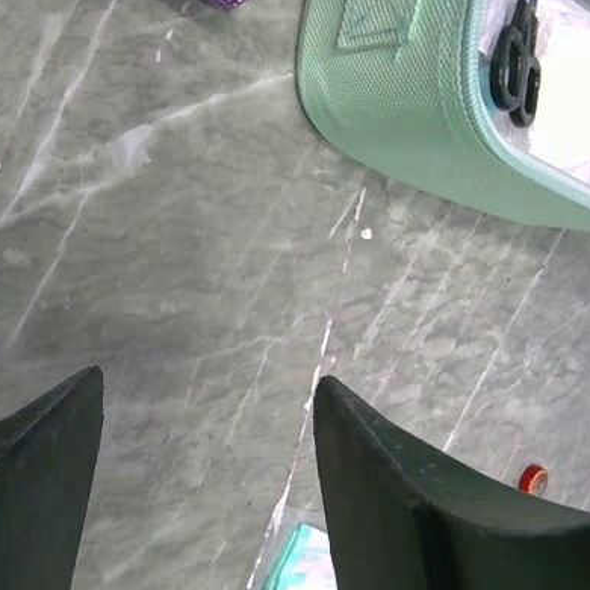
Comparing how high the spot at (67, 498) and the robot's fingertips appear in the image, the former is lower.
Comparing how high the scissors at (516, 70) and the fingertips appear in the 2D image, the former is higher.
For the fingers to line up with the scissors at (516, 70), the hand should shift 127 mm to the right.
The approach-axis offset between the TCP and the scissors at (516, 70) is 164 mm.
